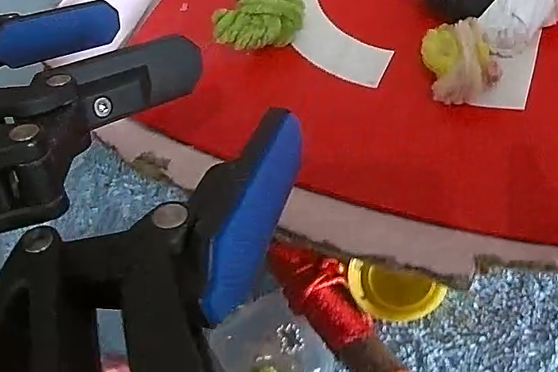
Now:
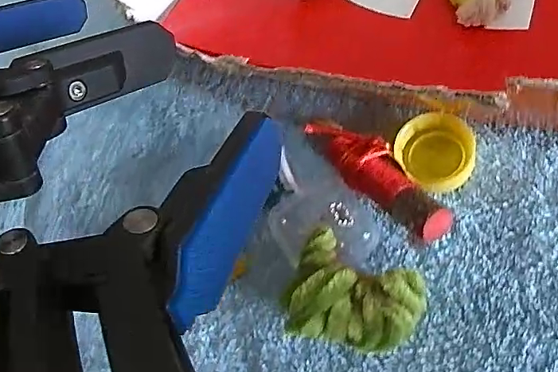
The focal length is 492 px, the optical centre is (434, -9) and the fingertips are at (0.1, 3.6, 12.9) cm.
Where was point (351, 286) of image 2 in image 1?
out of view
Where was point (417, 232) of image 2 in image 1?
out of view
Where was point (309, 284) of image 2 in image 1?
out of view
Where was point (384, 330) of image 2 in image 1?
out of view
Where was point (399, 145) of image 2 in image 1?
[356, 269]
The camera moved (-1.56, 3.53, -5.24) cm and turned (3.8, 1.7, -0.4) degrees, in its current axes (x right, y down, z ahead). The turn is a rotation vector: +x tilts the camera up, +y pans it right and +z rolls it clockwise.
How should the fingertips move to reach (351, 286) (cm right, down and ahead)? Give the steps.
In image 1: out of view, so can't triangulate
Depth ≈ 13.2 cm
Right of the camera ≈ -2.6 cm
Down from the camera ≈ 9.2 cm
From the fingertips = (right, down, depth) − fingertips = (-2.6, 9.2, 13.2) − (0.1, 3.6, 12.9) = (-2.7, 5.6, 0.3) cm
If I closed now, would that point be between the fingertips? no
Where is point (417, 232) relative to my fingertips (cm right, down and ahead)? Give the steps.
In image 1: out of view, so can't triangulate
Depth ≈ 14.0 cm
Right of the camera ≈ -0.5 cm
Down from the camera ≈ 7.5 cm
From the fingertips = (right, down, depth) − fingertips = (-0.5, 7.5, 14.0) − (0.1, 3.6, 12.9) = (-0.6, 3.9, 1.1) cm
If I closed now, would that point be between the fingertips? no
